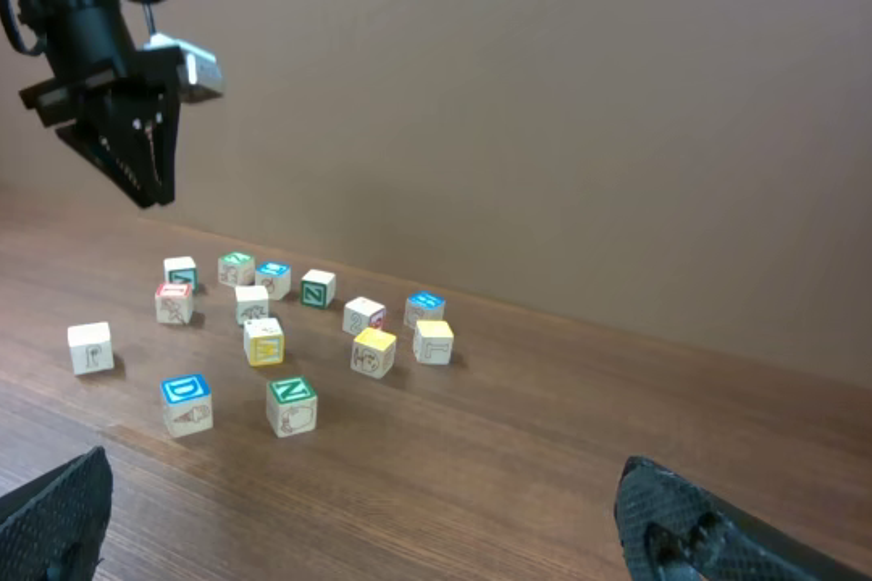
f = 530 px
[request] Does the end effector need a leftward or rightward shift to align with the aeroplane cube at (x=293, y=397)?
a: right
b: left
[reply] b
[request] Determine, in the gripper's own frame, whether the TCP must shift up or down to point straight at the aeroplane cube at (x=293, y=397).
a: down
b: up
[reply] a
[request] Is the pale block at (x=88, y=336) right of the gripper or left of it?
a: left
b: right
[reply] a
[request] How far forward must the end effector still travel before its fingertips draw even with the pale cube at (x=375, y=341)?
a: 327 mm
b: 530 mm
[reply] a
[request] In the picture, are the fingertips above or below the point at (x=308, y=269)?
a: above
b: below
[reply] b
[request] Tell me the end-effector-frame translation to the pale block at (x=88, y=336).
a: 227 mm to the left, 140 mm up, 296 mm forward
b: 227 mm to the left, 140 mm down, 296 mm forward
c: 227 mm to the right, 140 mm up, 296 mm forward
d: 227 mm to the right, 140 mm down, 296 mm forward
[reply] b
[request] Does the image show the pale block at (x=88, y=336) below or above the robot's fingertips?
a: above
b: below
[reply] a
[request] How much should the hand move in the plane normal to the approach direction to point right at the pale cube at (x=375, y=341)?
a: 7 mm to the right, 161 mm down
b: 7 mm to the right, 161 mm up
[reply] a
